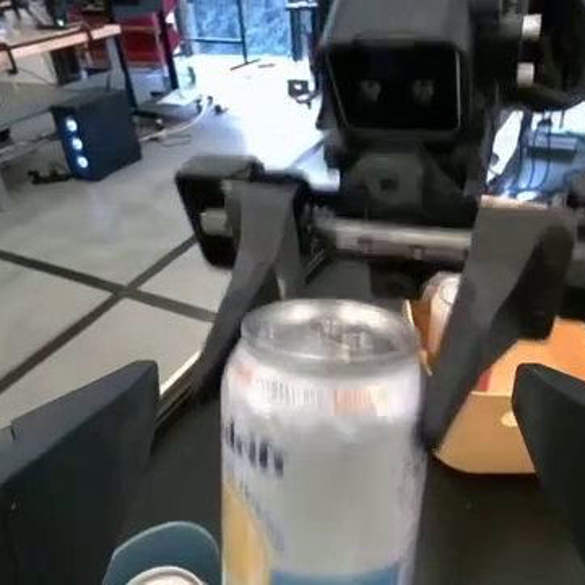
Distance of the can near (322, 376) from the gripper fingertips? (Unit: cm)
1.8

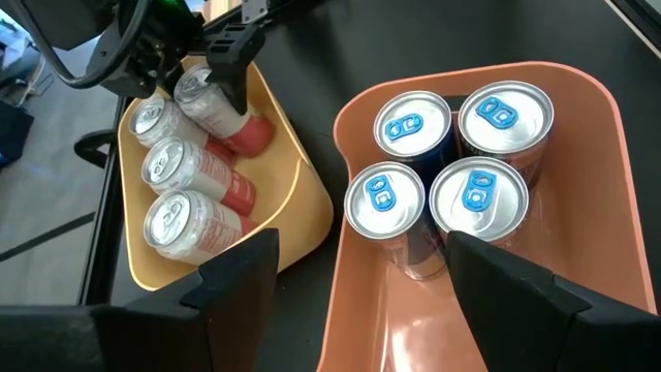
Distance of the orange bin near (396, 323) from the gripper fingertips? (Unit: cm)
21.8

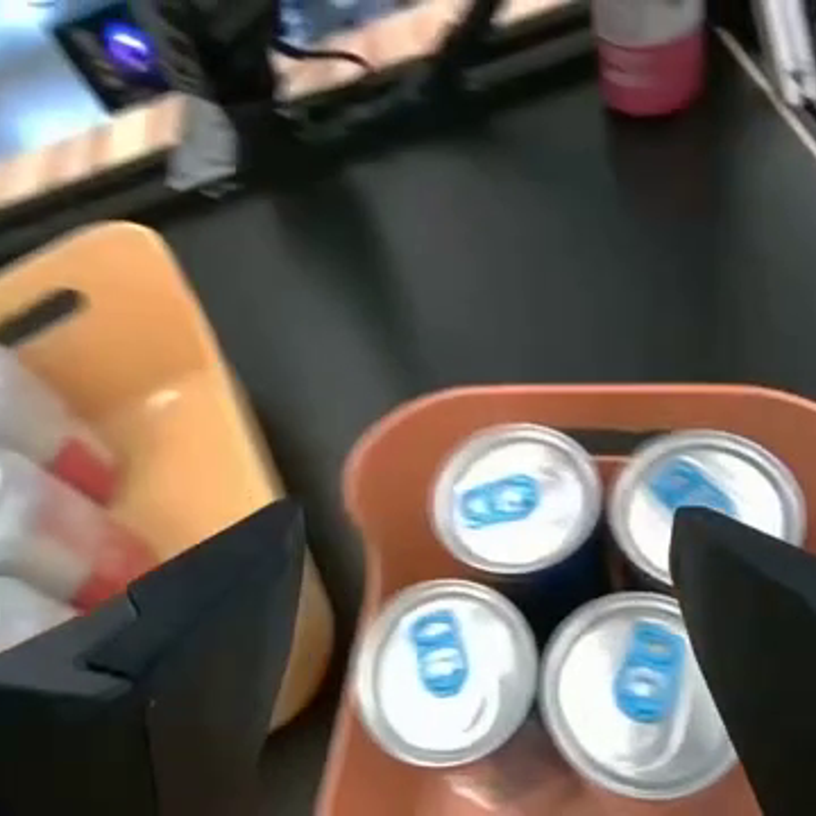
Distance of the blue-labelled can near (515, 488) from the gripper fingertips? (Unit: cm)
12.2

